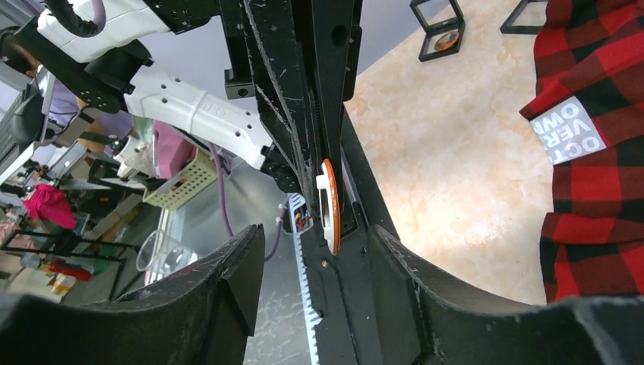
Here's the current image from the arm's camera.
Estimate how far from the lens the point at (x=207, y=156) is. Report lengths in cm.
80.5 centimetres
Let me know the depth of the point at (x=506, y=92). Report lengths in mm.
447 millimetres
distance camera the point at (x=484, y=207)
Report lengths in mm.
388 millimetres
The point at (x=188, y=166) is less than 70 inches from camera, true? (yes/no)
yes
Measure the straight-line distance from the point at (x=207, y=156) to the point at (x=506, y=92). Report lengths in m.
0.646 metres
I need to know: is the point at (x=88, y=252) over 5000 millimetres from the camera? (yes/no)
no
